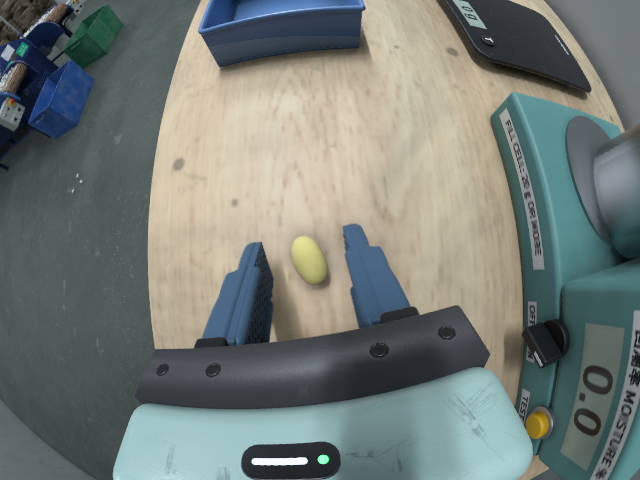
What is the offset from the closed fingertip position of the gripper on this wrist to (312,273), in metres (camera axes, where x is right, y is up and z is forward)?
(0.004, -0.012, 0.005)

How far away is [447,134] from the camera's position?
7.29 inches

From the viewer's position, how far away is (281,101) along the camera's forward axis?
197mm

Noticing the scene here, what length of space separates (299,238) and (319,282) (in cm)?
3.1

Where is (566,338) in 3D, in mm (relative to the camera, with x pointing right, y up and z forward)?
(159, -64, 105)

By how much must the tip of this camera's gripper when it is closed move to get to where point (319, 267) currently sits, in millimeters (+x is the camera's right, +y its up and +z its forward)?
(8, -9, 6)

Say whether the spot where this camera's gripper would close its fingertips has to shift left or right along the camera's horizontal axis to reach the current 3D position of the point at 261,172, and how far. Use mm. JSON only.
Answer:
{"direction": "left", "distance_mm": 36}

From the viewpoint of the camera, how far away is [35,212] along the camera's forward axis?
125.6cm

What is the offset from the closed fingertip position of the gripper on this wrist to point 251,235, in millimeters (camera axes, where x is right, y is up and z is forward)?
(-41, 11, 30)

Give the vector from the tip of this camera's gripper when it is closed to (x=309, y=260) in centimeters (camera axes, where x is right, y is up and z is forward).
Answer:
(0.2, -0.4, 0.5)

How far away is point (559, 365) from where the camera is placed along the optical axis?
111 mm

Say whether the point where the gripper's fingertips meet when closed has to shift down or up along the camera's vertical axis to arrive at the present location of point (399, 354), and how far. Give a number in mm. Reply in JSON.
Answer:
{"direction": "down", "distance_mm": 19}

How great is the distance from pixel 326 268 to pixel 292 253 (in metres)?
0.02

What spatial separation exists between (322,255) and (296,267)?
0.02m

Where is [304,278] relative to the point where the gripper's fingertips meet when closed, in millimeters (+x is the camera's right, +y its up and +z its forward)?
(-2, -16, 9)

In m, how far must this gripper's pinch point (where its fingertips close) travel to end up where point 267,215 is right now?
0.05

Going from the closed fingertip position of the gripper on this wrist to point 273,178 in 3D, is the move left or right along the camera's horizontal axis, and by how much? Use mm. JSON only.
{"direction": "left", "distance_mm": 26}

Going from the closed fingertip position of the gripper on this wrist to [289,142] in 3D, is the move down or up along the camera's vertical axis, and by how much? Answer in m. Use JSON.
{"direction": "up", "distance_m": 0.084}

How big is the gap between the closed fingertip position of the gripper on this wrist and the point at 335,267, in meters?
0.03

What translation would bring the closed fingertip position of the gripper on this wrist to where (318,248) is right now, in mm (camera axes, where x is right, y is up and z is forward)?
(7, 3, 11)
